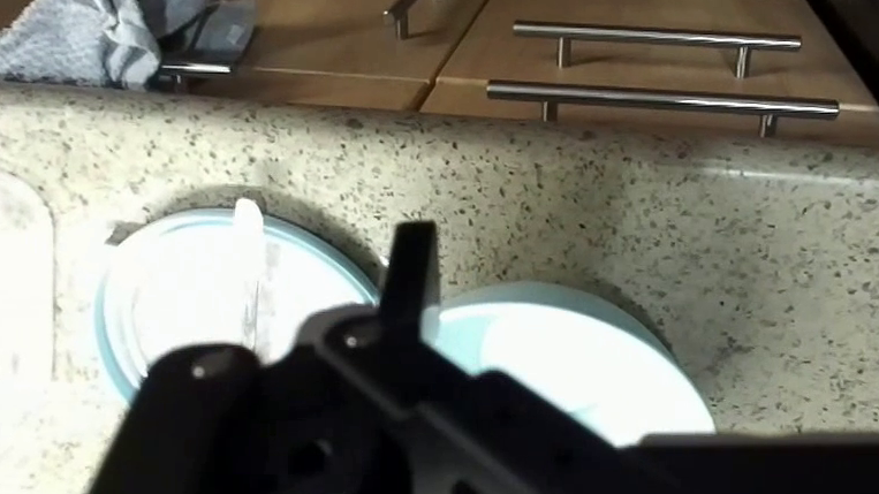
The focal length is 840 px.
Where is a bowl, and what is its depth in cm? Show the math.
Position in the image: (580, 361)
Edge pixels: (456, 296), (714, 422)
Size in the image = sqrt((714 - 456)**2 + (422 - 296)**2) = 287 px
Physical size ~ 12.8 cm
Distance = focal length * physical size / size in the image = 840 * 12.8 / 287 = 37.5 cm
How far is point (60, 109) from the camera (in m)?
0.457
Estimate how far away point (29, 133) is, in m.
0.462
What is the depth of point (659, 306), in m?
0.451
